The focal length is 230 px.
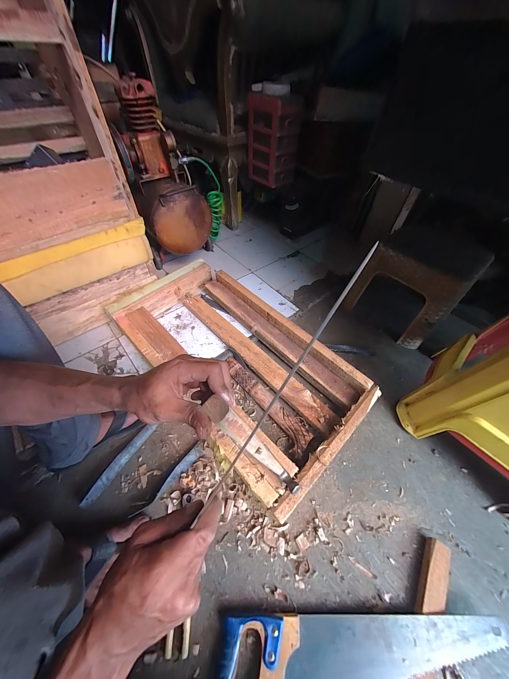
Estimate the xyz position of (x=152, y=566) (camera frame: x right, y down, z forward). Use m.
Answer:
(-0.085, 0.189, 0.189)

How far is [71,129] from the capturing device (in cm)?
55.5

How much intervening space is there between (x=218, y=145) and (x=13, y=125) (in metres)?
0.603

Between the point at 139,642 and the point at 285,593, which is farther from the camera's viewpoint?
the point at 285,593

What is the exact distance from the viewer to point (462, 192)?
87.8 centimetres

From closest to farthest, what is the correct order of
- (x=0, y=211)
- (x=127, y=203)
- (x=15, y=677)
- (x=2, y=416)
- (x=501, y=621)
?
(x=15, y=677)
(x=2, y=416)
(x=501, y=621)
(x=0, y=211)
(x=127, y=203)

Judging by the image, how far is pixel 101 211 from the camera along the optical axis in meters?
0.588

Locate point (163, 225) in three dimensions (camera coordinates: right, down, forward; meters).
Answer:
(-0.308, -0.387, 0.772)

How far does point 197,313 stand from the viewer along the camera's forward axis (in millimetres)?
787

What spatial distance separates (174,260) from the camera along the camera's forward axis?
98.8cm

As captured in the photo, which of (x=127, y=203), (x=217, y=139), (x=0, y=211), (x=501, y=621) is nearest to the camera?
(x=501, y=621)

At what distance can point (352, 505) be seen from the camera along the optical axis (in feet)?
1.647

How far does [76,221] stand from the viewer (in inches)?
22.28

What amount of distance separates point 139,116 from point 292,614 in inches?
46.99

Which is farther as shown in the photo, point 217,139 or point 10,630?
point 217,139

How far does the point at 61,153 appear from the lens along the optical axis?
539mm

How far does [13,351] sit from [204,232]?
687 millimetres

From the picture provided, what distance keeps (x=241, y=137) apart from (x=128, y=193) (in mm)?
550

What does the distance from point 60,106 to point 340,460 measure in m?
1.065

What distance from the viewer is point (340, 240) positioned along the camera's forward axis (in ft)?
3.388

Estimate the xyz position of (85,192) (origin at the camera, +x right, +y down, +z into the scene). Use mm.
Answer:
(-402, -349, 540)

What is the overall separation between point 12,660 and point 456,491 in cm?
74.7

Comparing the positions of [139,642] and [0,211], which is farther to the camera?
[0,211]
